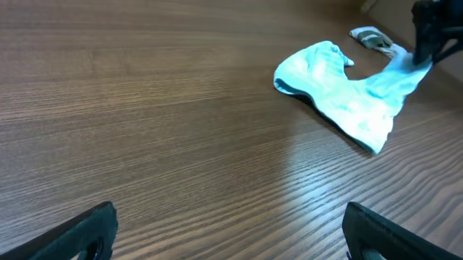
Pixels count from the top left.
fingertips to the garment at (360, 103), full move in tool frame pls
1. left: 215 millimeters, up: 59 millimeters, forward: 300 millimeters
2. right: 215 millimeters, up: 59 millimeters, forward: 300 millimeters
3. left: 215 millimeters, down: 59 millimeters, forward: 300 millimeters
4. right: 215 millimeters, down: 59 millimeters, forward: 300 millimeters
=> 4
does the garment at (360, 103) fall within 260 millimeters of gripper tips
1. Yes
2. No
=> 2
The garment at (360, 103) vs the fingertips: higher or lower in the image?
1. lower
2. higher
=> 2
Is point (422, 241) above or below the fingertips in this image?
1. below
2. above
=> 1
